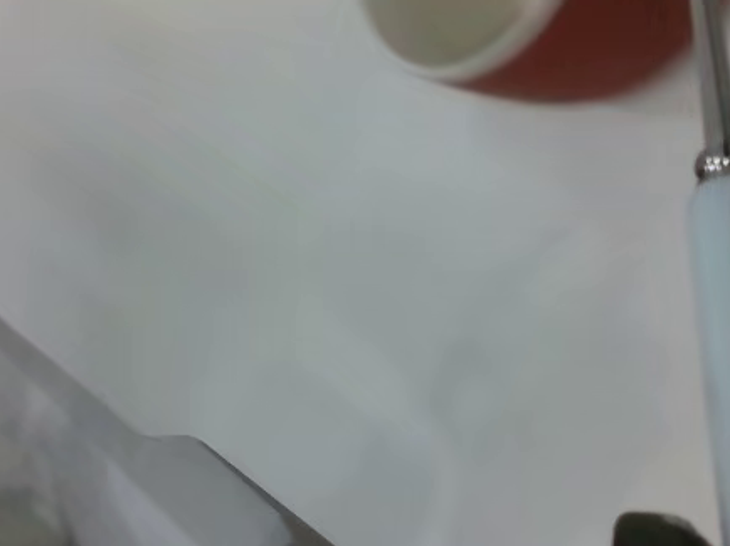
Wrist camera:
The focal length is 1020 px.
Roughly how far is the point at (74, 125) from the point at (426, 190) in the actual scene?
Roughly 0.276 m.
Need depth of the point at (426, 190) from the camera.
Roughly 0.418 m.
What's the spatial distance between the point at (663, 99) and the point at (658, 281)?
Roughly 0.060 m.
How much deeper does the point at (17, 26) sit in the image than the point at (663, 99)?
Roughly 0.295 m.
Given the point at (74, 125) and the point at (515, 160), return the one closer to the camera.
The point at (515, 160).
